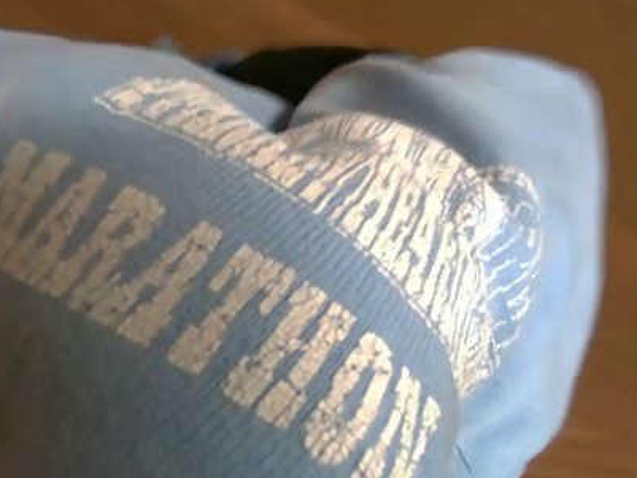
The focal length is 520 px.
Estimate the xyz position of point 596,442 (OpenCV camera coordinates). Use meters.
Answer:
(0.251, 0.183, 0.441)

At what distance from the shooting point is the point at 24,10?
374mm

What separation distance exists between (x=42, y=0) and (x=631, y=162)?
530mm

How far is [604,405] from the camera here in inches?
18.09

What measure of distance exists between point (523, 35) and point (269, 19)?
8.58 inches

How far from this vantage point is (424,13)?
0.438 meters

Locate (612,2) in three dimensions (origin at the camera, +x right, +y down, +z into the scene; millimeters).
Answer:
(222, -179, 379)

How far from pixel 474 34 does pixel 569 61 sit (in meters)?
0.084

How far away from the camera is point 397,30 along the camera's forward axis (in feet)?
1.508

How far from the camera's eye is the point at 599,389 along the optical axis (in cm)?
46.4

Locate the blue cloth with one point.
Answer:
(159, 288)

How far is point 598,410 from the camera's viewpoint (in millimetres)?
454

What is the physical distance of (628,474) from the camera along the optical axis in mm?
443

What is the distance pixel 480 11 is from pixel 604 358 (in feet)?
1.119

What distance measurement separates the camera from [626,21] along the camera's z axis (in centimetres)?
38.7
